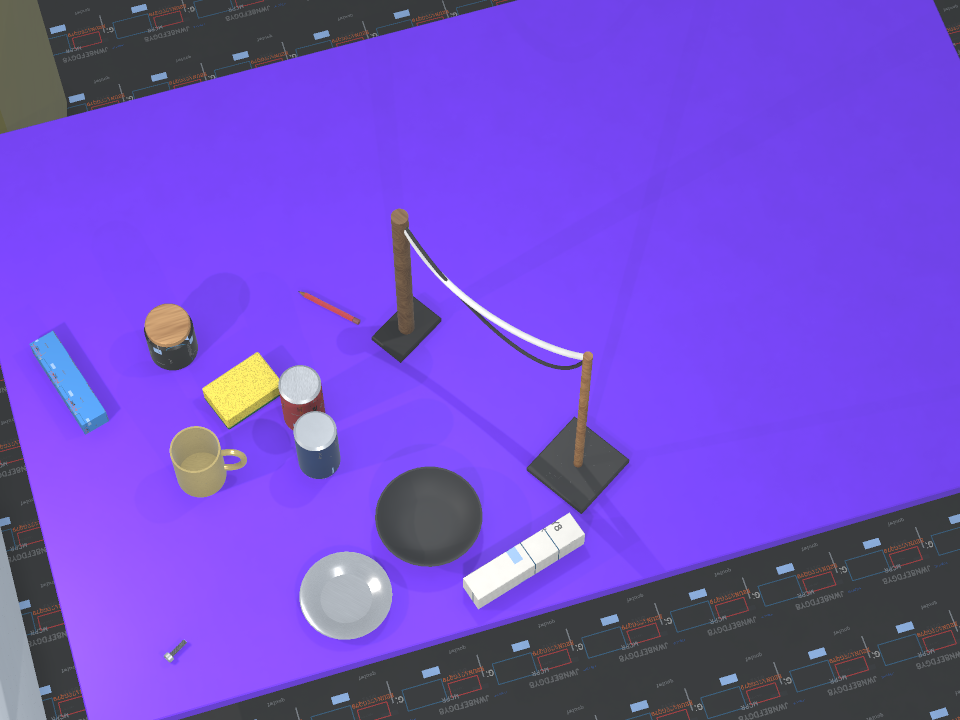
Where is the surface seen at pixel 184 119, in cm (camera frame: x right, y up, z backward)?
(-49.3, 40.1, -416.8)

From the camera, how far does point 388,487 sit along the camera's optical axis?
3.844 meters

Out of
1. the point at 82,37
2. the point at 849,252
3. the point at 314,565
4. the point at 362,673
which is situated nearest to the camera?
the point at 314,565

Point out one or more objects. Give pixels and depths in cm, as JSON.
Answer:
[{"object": "box", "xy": [69, 382], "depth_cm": 392.3}, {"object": "jar", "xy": [170, 337], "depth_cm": 388.9}]

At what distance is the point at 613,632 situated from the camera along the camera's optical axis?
15.196 ft

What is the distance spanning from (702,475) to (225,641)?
2.565 feet

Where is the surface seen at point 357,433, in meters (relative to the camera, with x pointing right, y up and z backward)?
(-0.193, -0.116, -3.928)

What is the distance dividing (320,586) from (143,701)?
1.041ft

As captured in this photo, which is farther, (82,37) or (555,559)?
(82,37)

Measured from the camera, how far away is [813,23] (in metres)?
4.247

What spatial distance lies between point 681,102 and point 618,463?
2.202 ft

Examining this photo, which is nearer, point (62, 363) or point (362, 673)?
point (62, 363)

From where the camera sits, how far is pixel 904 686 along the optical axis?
4588 millimetres

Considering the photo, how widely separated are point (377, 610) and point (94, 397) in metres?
0.565

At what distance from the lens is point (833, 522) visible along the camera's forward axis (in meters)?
3.866

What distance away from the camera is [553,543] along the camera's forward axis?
3804 millimetres

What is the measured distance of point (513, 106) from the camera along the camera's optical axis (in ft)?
13.708

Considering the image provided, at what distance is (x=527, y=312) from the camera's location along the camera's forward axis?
13.180 feet
